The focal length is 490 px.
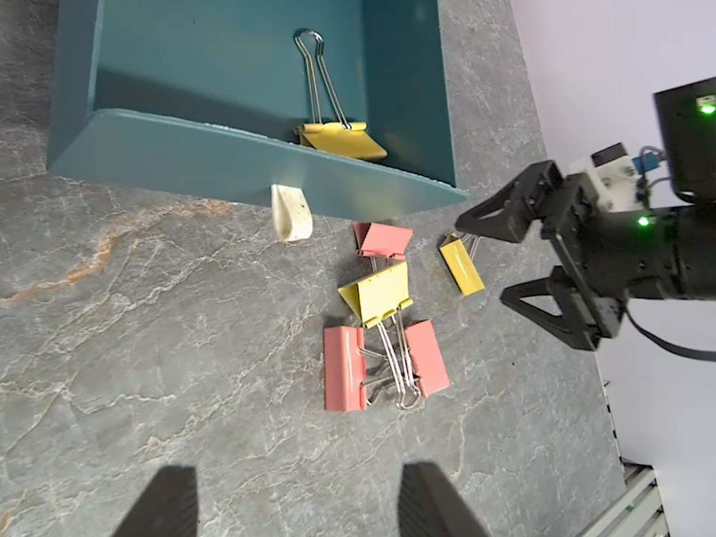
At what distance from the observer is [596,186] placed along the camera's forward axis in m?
0.354

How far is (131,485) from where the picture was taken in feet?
0.809

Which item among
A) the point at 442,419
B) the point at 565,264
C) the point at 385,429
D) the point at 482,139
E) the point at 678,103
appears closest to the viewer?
the point at 678,103

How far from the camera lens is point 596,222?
345 mm

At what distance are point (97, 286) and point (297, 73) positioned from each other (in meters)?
0.152

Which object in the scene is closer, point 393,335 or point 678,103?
point 678,103

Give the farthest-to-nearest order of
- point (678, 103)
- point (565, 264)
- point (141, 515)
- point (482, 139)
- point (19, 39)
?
1. point (482, 139)
2. point (565, 264)
3. point (678, 103)
4. point (19, 39)
5. point (141, 515)

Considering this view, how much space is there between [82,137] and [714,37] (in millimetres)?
746

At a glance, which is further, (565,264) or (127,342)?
(565,264)

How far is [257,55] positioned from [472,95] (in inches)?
15.63

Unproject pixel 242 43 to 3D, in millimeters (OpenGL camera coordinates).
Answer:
(-59, 108, -238)

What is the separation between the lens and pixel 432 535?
80 mm

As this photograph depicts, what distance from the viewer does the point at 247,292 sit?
31.3 cm

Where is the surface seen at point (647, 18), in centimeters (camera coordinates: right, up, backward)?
(37.1, 30.8, -67.2)

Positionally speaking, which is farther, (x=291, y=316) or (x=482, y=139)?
(x=482, y=139)

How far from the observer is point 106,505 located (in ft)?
0.777

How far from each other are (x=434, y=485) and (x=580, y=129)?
0.735 metres

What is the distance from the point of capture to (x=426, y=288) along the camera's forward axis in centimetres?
45.2

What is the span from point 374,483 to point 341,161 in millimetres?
250

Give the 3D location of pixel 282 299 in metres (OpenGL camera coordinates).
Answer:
(-0.052, -0.018, -0.333)

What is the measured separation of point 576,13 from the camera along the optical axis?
719 millimetres

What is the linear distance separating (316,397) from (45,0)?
28.1 centimetres

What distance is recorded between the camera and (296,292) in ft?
1.123
